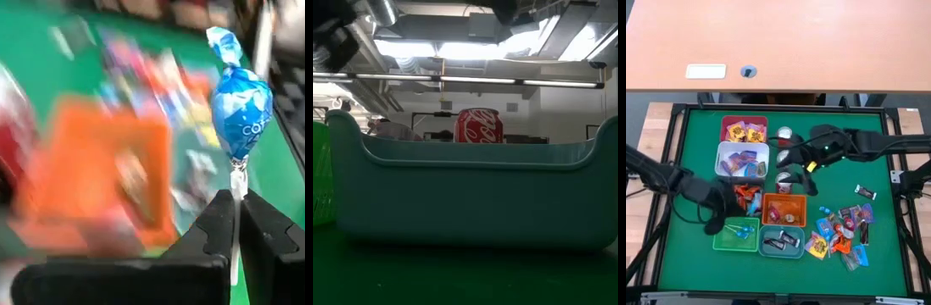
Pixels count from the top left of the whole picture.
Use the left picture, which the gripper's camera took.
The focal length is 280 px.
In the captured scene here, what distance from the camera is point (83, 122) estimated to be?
0.313 m

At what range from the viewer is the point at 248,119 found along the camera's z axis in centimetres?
8.2

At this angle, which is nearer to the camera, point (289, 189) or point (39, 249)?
point (39, 249)

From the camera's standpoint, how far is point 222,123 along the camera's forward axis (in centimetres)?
8.6

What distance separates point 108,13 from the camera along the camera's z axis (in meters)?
0.584

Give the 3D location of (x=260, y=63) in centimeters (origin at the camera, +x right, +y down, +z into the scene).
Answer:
(22.6, -18.8, 54.7)

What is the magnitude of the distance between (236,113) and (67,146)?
0.825 feet

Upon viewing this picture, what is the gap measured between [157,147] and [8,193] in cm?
14.8

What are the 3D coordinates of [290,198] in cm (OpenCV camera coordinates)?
(18.3, 6.2, 33.9)

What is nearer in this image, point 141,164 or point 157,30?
point 141,164

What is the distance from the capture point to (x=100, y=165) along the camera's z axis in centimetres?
32.2

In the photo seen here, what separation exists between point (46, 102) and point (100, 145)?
10.8 centimetres

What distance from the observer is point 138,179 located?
29.3 centimetres

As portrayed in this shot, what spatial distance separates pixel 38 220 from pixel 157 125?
167 mm

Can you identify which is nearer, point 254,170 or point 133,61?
point 254,170

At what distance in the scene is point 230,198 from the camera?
91 mm

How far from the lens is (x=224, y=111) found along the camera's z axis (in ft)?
0.277
